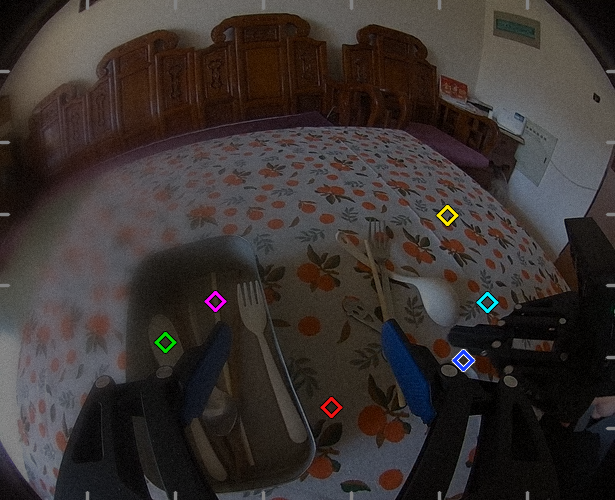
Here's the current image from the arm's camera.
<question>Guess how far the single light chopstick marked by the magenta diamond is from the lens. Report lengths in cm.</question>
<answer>about 22.2 cm</answer>
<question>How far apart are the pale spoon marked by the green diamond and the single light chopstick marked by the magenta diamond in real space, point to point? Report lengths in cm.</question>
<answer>about 6.7 cm</answer>
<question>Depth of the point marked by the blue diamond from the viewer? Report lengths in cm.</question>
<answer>about 18.8 cm</answer>
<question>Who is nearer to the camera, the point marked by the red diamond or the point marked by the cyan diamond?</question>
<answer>the point marked by the red diamond</answer>
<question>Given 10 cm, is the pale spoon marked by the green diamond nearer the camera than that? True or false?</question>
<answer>false</answer>
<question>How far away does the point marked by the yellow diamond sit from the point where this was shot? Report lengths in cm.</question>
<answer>about 35.3 cm</answer>
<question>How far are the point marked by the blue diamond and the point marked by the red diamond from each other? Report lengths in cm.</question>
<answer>about 14.3 cm</answer>
